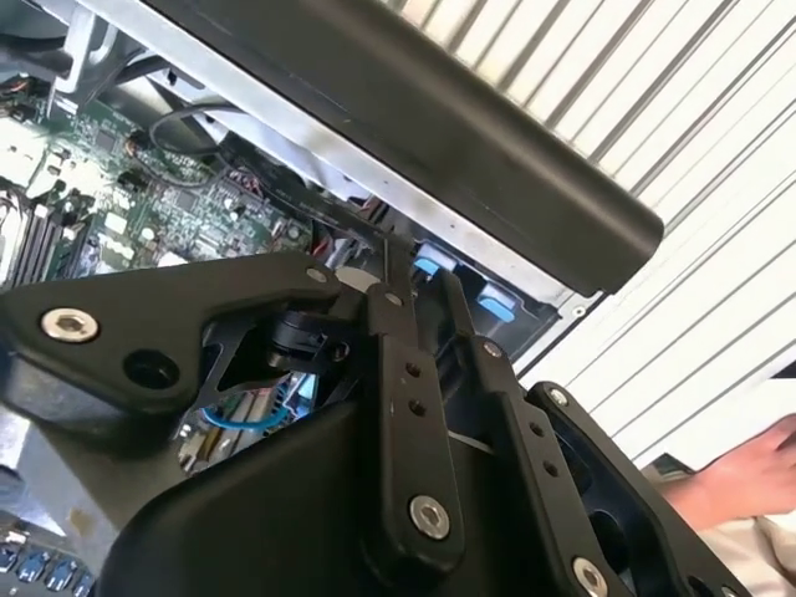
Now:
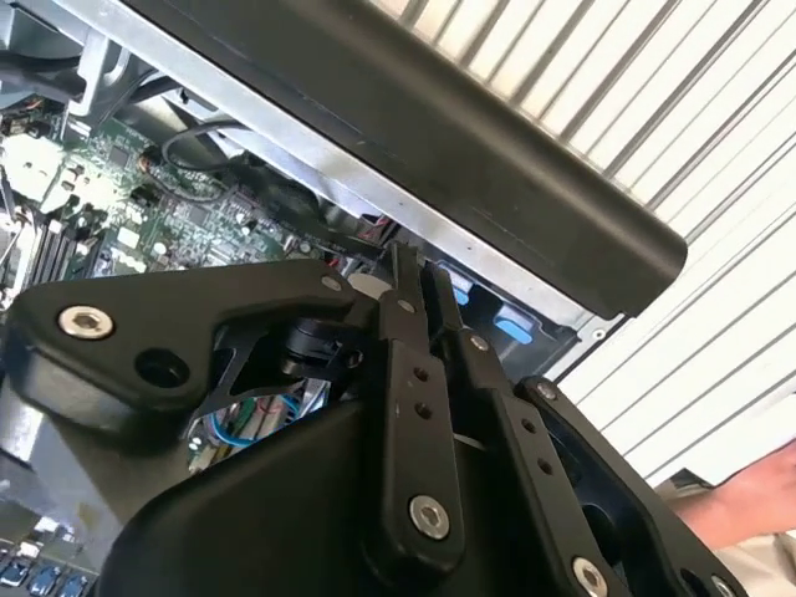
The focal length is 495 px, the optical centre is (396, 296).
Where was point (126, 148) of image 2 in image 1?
[112, 133]
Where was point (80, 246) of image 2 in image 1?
[66, 231]
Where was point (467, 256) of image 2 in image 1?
[450, 234]
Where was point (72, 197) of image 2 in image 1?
[59, 182]
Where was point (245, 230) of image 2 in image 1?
[233, 216]
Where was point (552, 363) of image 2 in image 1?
[534, 341]
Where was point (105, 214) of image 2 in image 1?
[92, 199]
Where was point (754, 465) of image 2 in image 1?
[734, 450]
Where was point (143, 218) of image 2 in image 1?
[131, 203]
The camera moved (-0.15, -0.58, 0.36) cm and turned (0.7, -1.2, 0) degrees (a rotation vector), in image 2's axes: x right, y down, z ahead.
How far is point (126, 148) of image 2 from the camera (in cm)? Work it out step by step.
Same point in image 1: (112, 133)
Lens distortion: small
Corrected for the turn = (112, 133) rotated by (-0.7, 1.2, 0) degrees = (127, 142)
Disparity in y = 142 - 148 = -6 px, too small to triangulate
Estimated depth ≈ 31.5 cm
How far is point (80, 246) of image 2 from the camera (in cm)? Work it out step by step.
Same point in image 1: (66, 231)
Lens distortion: small
Corrected for the turn = (66, 231) rotated by (-0.7, 1.2, 0) degrees = (81, 238)
Disparity in y = 238 - 246 = -8 px, too small to triangulate
Estimated depth ≈ 32.9 cm
